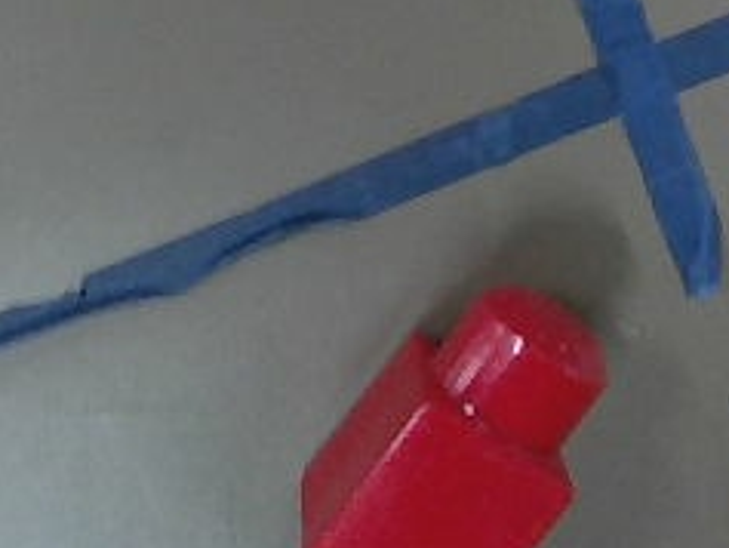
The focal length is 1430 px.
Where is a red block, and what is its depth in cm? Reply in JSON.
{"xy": [435, 487], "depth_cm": 23.5}
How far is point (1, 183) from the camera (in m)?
0.254
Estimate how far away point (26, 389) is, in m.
0.263
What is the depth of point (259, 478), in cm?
26.8
